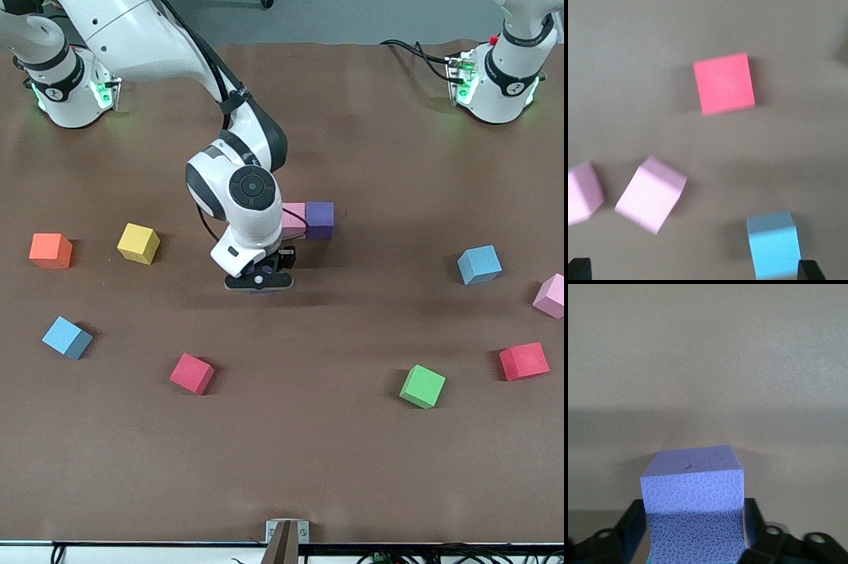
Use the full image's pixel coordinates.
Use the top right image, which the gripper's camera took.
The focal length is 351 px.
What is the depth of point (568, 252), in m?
0.51
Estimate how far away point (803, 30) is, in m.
0.44
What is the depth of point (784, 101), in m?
0.46
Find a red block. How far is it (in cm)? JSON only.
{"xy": [723, 82], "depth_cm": 40.1}
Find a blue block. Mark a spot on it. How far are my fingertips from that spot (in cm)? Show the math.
Where the fingertips would meet: at (694, 279), depth ≈ 16.4 cm
Blue block: at (773, 245), depth ≈ 43.8 cm
Ahead = object depth − fingertip depth = 43.8 − 16.4 = 27.4 cm
Right of the fingertips ≈ 8.2 cm
Down from the fingertips ≈ 6.0 cm
Straight-line distance = √(ahead² + right² + down²) = √(27.4² + 8.2² + 6.0²) = 29.2 cm
